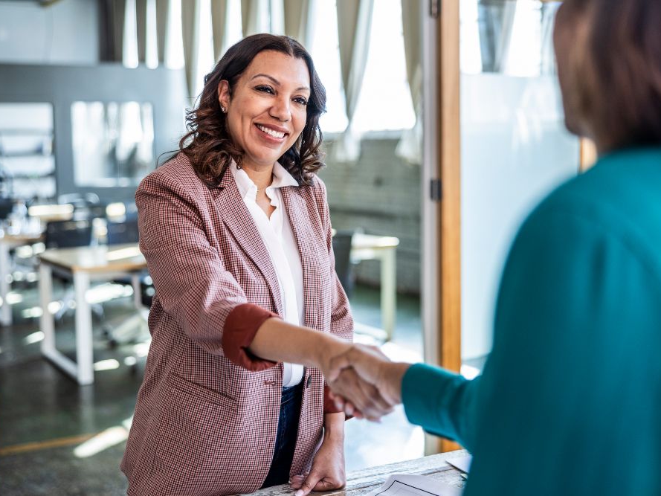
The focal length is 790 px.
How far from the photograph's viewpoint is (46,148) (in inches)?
439

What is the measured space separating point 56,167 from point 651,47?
36.6ft

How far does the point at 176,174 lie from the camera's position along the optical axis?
5.09ft

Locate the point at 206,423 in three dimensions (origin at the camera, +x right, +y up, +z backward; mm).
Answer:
(-246, -347, -1551)

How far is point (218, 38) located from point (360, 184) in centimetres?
322

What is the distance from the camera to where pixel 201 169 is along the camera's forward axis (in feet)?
5.28

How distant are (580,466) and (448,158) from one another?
2.88 m

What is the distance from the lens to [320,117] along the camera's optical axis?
1897 millimetres

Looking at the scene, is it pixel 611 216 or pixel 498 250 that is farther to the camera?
pixel 498 250

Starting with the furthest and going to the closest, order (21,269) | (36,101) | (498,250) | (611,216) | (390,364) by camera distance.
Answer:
(36,101)
(21,269)
(498,250)
(390,364)
(611,216)

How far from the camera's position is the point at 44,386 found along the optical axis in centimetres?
531

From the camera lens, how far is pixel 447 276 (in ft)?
11.6

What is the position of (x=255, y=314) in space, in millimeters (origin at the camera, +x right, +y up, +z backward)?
(-124, -109, -1293)

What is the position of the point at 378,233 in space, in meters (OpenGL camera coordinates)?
(0.50, 0.15, -8.17)

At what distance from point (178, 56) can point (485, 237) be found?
924cm

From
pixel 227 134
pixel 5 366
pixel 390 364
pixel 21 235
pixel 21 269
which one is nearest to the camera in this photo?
pixel 390 364

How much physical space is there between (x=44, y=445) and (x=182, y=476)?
3.00 meters

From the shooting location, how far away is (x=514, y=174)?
3.85m

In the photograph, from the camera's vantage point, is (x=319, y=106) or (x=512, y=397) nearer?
(x=512, y=397)

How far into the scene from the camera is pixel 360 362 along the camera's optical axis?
1.18 m

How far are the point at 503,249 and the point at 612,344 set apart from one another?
3119mm

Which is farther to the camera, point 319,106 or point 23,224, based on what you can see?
point 23,224

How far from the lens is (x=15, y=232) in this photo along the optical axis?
23.6ft
